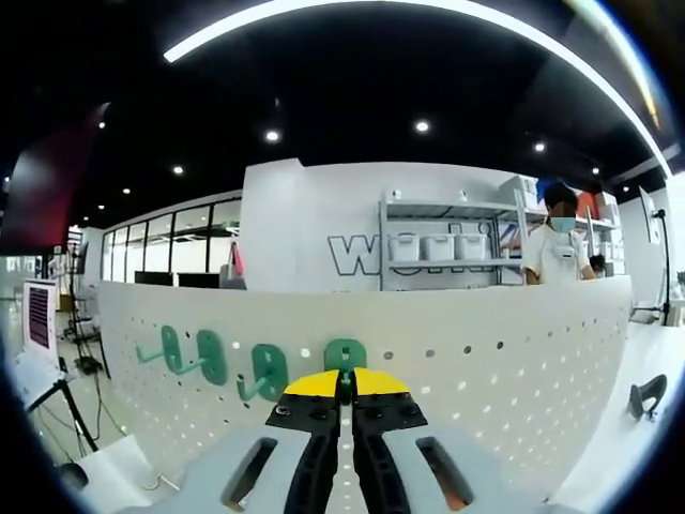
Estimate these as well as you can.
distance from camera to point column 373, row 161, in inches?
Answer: 103.7
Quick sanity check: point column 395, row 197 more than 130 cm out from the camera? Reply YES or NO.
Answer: YES.
